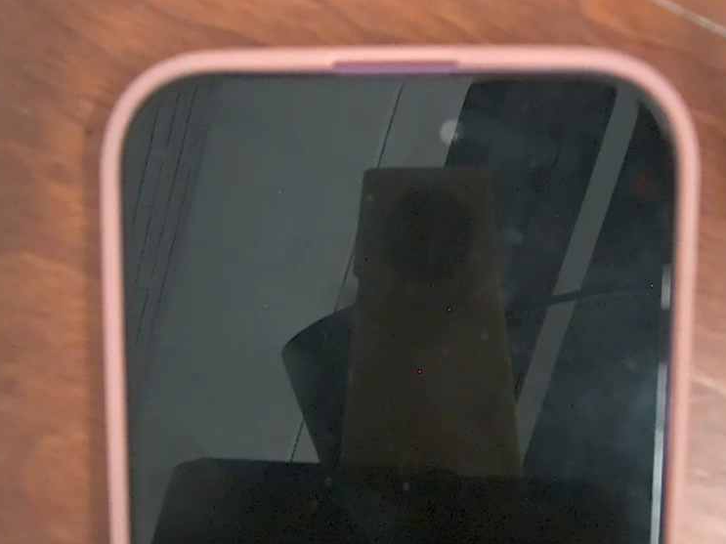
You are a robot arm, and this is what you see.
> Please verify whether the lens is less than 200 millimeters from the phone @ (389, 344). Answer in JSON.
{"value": true}
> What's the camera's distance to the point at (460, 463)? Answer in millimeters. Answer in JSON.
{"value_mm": 86}
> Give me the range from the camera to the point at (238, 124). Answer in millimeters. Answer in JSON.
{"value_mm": 88}
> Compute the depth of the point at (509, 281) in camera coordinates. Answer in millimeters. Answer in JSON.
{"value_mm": 85}
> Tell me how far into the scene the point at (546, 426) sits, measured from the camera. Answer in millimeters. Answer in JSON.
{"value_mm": 85}
